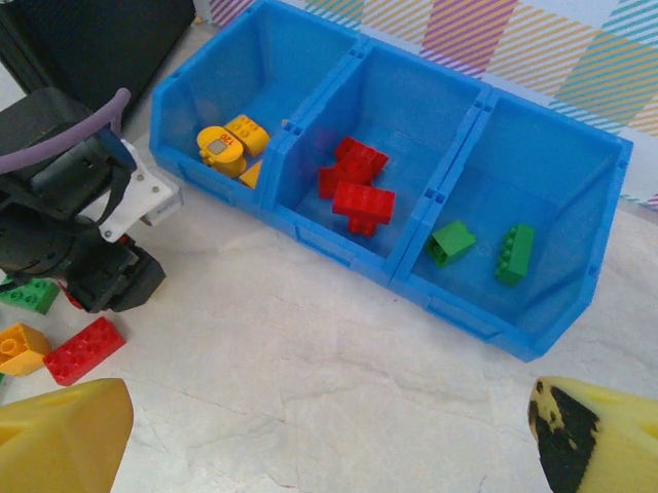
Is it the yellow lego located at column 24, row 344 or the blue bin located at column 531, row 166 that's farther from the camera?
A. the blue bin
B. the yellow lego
A. the blue bin
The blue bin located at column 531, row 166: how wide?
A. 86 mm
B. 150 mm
B. 150 mm
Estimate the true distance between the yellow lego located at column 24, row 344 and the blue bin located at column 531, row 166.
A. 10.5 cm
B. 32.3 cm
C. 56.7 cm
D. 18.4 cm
C. 56.7 cm
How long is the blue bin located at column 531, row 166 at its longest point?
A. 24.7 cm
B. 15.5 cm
A. 24.7 cm
